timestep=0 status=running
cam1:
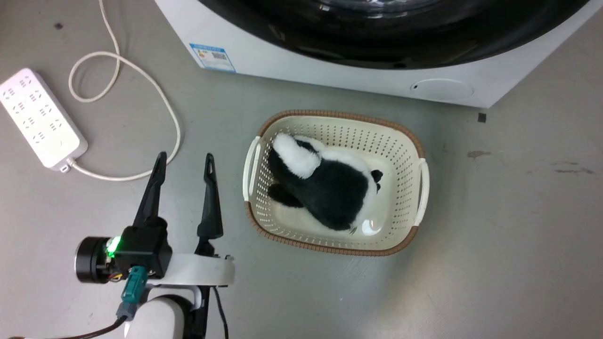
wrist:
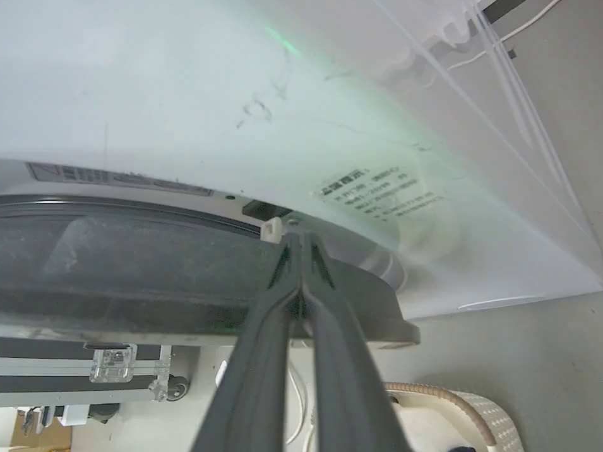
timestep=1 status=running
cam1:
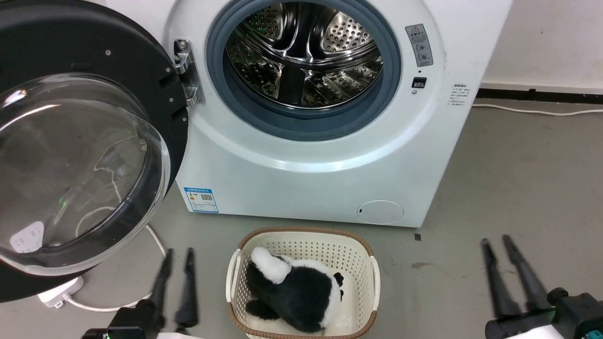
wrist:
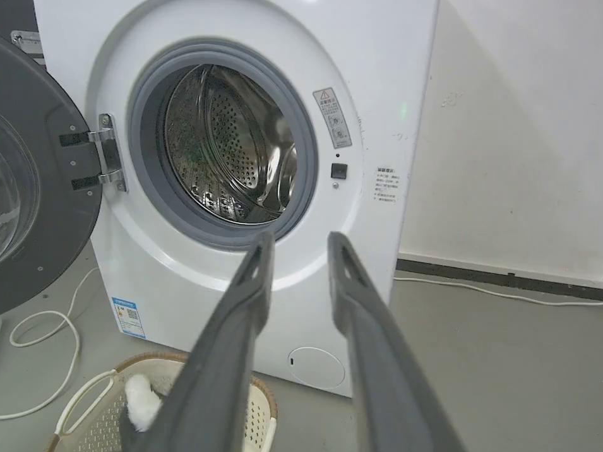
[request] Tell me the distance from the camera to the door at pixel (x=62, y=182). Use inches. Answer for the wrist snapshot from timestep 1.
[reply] 19.0 in.
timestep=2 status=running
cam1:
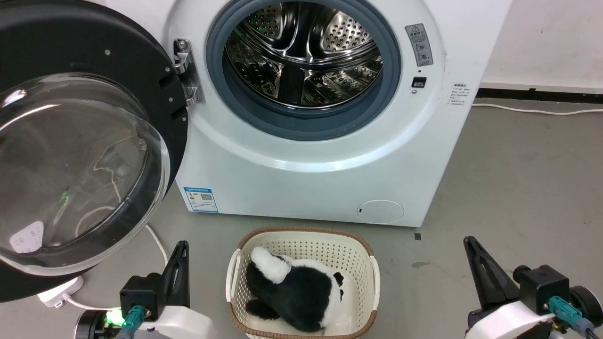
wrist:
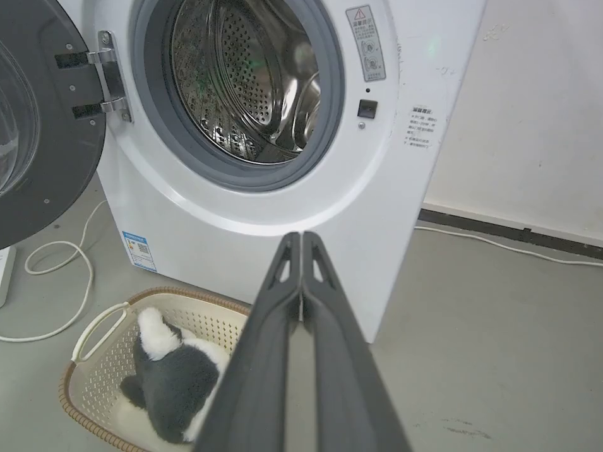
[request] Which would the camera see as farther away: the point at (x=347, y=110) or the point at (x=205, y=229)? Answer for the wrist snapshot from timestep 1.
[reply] The point at (x=205, y=229).
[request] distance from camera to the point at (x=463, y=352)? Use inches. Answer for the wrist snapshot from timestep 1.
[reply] 29.8 in.
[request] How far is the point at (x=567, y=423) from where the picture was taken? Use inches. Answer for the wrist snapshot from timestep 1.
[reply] 23.3 in.
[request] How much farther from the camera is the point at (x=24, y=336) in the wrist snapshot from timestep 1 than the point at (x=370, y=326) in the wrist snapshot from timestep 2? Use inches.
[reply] 6.3 in.
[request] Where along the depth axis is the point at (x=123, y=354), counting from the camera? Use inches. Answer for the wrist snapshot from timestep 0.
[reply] 36.4 in.
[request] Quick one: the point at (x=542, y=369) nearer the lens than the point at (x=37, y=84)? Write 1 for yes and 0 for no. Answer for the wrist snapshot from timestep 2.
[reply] 0
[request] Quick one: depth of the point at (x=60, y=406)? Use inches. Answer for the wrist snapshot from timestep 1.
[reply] 23.3 in.
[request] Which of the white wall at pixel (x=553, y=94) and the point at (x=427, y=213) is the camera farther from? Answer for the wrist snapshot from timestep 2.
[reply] The point at (x=427, y=213).
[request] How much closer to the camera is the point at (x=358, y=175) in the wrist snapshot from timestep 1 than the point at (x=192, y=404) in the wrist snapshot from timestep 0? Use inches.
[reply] 26.5 in.
